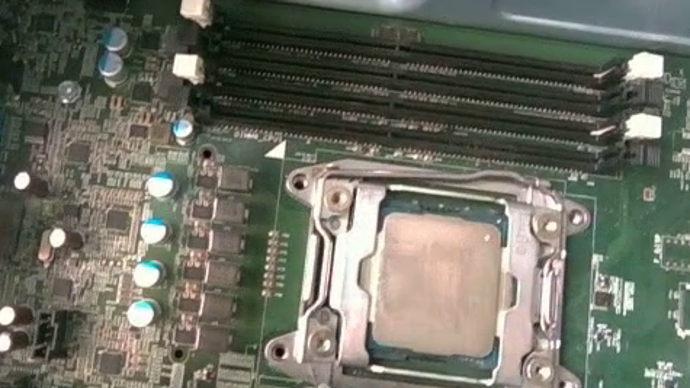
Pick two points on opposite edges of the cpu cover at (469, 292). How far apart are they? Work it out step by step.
Physical size ≈ 8.3 cm
Opposite edges: (303, 277), (562, 301)
Size in the image = √((562 - 303)² + (301 - 277)²) = 260 px
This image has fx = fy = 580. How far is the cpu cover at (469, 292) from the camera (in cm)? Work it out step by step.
Distance from the camera = focal length × physical size / size in the image = 580 × 8.3 / 260 = 18.5 cm
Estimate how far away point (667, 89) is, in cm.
20.1
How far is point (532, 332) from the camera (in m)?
0.18
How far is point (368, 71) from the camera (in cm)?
19.7
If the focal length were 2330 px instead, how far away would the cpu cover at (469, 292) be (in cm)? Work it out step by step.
Distance from the camera = focal length × physical size / size in the image = 2330 × 8.3 / 260 = 74.4 cm
